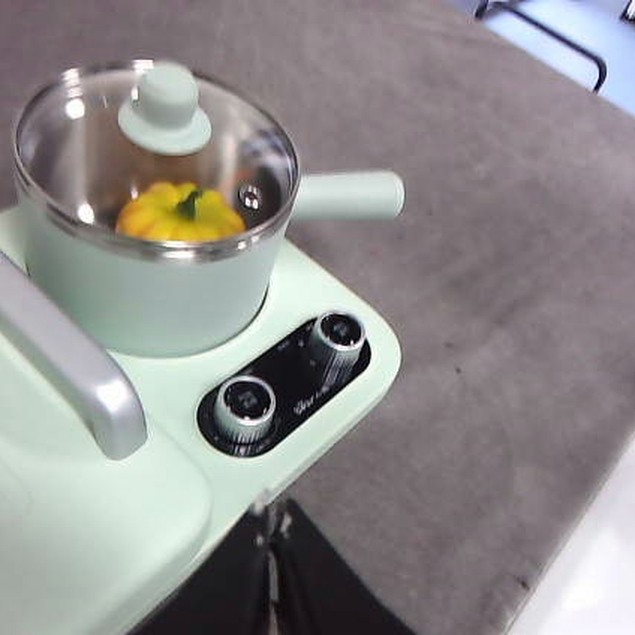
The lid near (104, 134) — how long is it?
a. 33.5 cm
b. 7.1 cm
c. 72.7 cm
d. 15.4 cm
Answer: d
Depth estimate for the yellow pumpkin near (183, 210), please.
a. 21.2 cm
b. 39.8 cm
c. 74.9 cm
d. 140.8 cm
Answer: b
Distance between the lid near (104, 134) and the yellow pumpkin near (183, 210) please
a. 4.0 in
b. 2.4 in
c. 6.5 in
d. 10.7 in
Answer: b
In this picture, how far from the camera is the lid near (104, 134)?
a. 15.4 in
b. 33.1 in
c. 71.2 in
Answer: a
